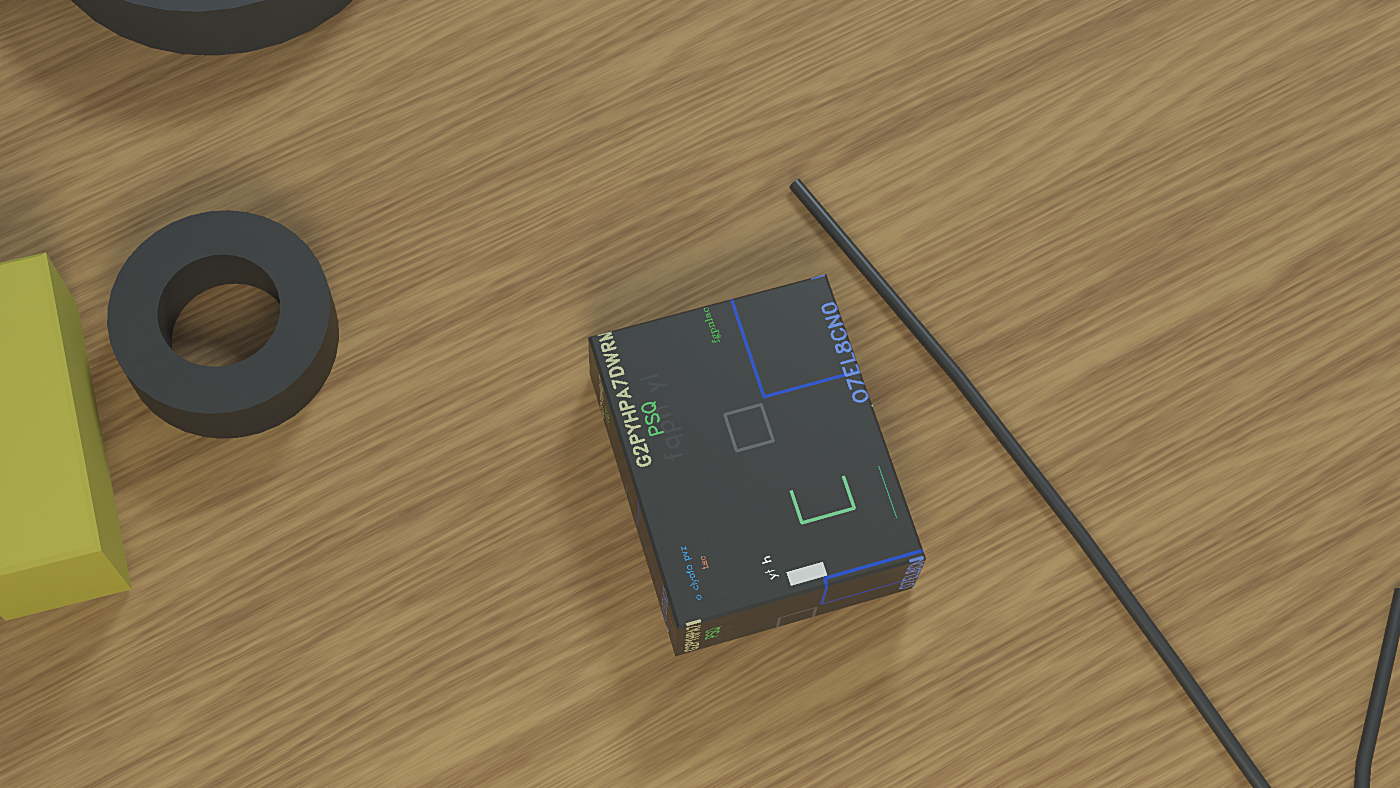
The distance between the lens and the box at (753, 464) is 54.6 cm.
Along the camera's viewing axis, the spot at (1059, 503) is 57.1 cm out.
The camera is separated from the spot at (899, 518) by 54.2 cm.
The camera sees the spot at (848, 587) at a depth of 54.3 cm.
